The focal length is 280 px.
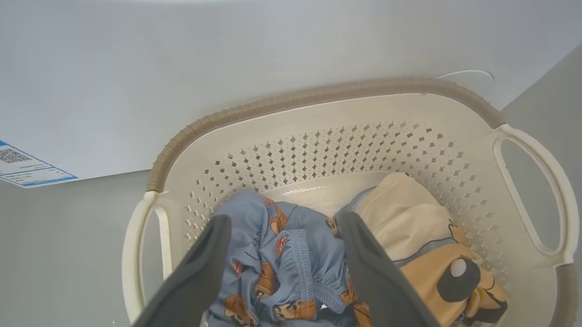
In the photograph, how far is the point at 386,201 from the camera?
26.6 centimetres

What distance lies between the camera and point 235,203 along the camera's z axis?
0.279 m

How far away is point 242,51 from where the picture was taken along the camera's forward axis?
7.16 inches

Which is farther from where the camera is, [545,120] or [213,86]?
[545,120]

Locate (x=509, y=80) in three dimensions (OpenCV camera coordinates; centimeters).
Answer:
(21.3, -8.1, 26.6)

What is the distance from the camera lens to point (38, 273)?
29.2 centimetres

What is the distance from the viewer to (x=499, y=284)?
0.213m

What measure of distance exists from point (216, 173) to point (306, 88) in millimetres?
110

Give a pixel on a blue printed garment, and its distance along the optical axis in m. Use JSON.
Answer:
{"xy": [283, 268], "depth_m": 0.237}

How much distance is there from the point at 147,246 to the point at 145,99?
4.17 inches

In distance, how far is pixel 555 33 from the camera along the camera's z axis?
20.9 cm

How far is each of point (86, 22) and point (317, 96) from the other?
15.7 centimetres

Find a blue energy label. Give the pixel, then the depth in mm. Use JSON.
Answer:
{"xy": [3, 160], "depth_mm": 246}

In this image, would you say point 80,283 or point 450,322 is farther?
point 80,283

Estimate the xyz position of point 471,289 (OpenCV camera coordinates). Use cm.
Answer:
(13.2, 9.2, 19.8)

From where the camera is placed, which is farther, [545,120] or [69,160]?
[545,120]

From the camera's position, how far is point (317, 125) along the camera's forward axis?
0.853ft

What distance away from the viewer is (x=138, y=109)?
0.216 metres

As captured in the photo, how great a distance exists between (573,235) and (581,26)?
162 millimetres
